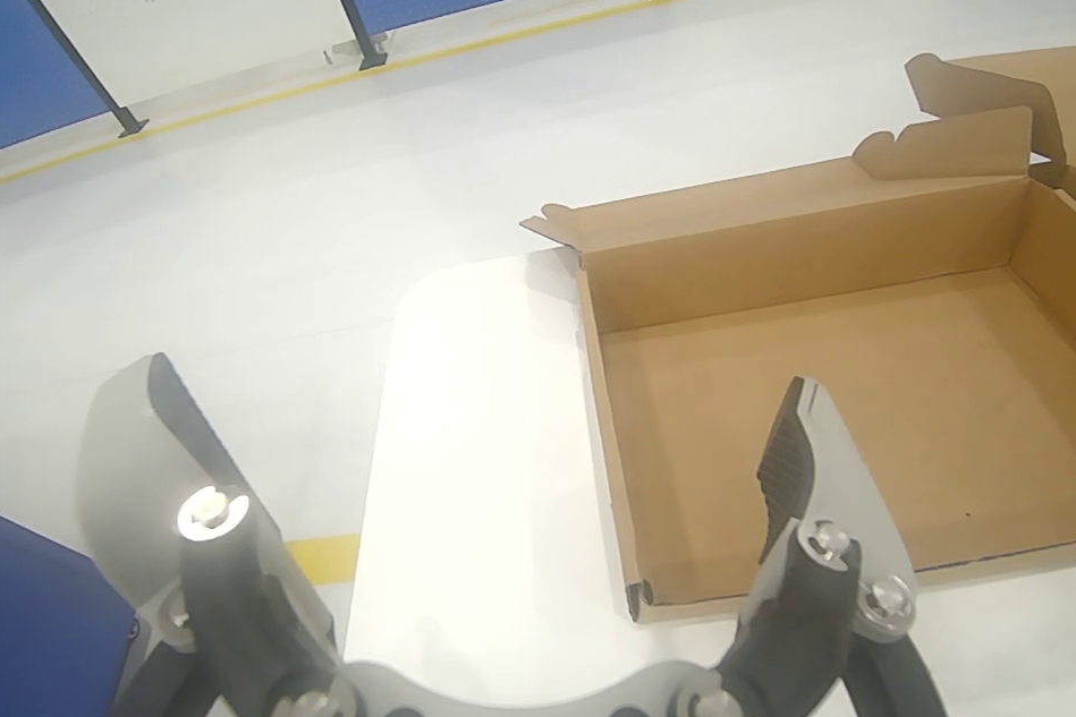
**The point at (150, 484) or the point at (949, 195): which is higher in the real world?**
the point at (150, 484)

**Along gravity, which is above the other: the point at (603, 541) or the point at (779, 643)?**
the point at (779, 643)

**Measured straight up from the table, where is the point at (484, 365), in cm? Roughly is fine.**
~0 cm

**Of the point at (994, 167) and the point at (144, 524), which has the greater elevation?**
the point at (144, 524)

